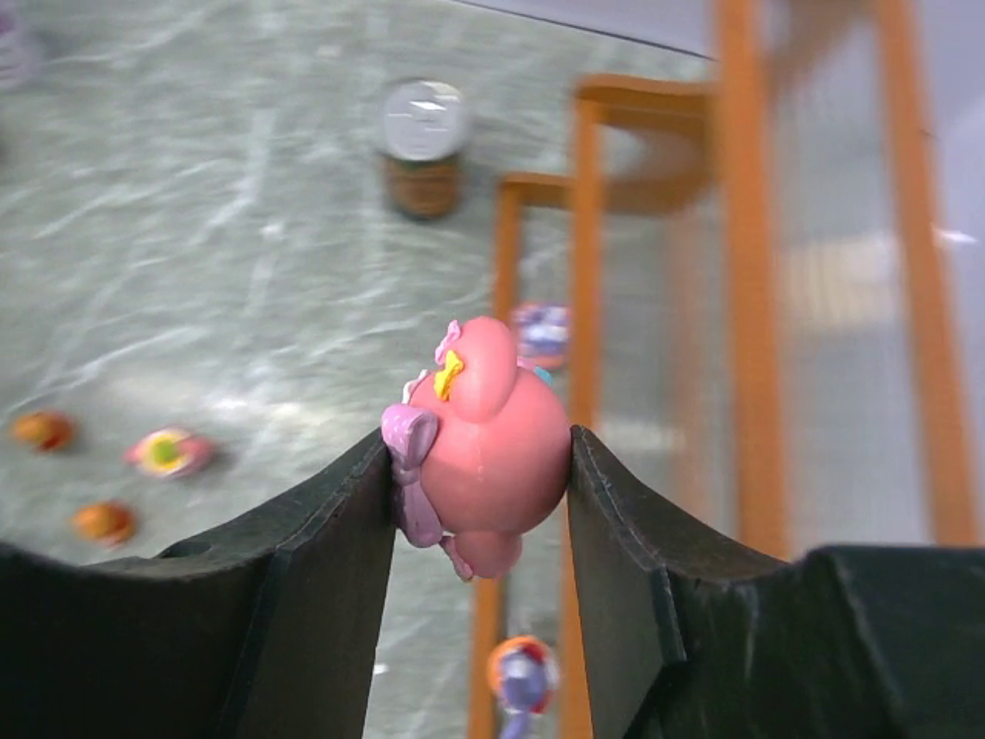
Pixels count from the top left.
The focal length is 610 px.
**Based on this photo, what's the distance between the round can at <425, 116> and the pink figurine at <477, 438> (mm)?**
The pink figurine at <477, 438> lies at a distance from the round can at <425, 116> of about 404 millimeters.

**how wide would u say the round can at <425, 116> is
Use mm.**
The physical width of the round can at <425, 116> comes out to 62 millimeters.

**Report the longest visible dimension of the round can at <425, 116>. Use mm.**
The estimate for the length of the round can at <425, 116> is 113 millimeters.

